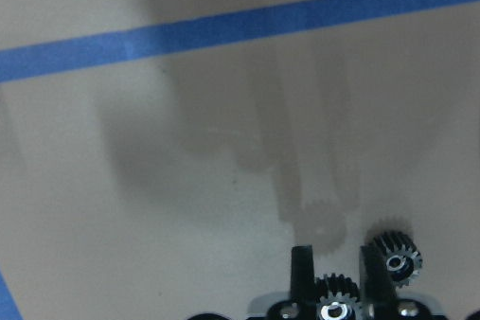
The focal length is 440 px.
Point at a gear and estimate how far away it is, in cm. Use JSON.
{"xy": [403, 258], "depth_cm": 18.1}
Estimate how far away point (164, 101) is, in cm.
15.0
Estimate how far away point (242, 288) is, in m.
0.181
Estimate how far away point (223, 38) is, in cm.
14.7
